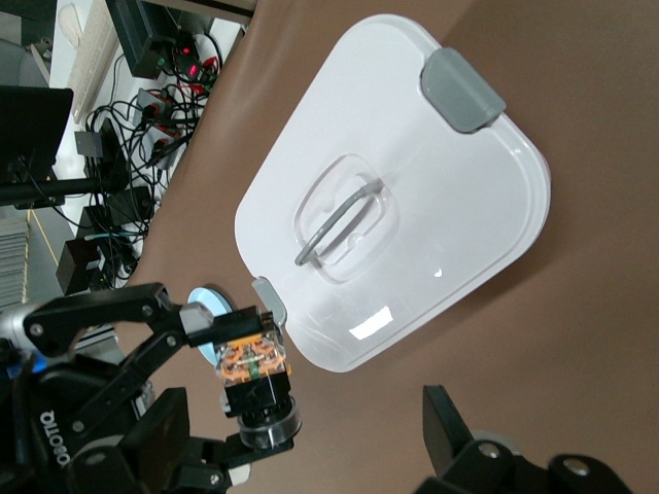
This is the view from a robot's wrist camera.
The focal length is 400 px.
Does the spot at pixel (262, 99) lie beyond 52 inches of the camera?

No

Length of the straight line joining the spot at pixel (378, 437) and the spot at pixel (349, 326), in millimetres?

316

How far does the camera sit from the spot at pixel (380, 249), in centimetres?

36

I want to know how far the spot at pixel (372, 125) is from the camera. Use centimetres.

34

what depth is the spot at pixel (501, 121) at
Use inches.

11

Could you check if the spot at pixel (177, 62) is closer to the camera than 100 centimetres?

Yes

